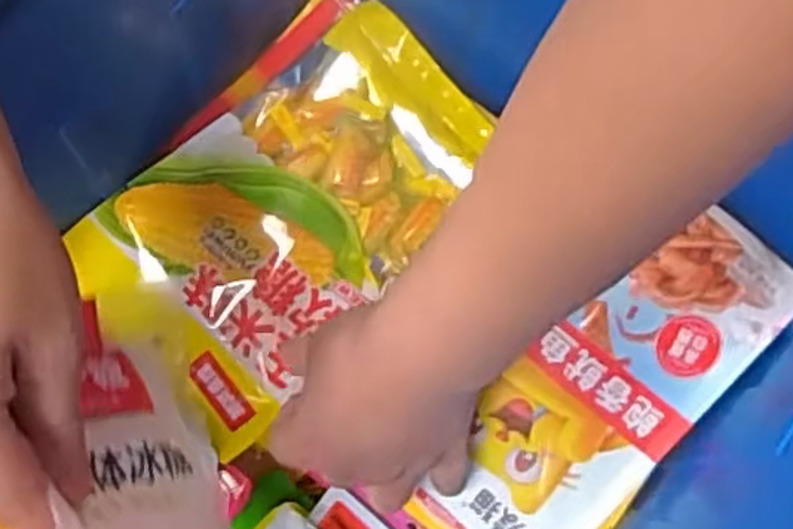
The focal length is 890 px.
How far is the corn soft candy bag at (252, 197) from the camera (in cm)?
54.9
